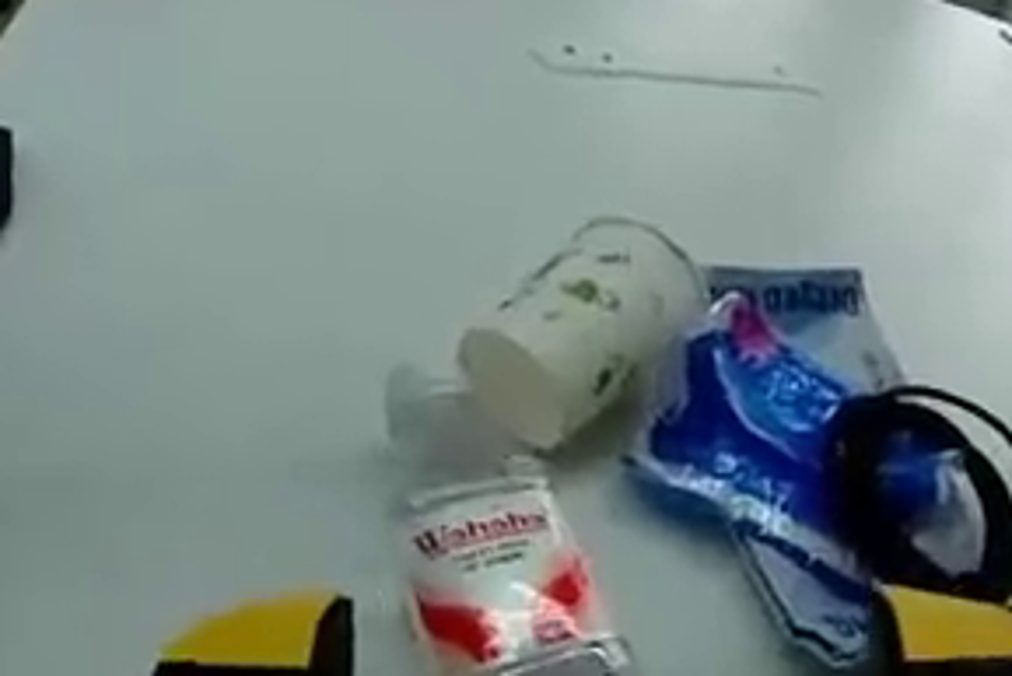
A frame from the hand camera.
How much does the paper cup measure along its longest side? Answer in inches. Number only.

3.7

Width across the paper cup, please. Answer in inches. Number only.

2.0

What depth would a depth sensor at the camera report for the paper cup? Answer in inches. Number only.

10.5

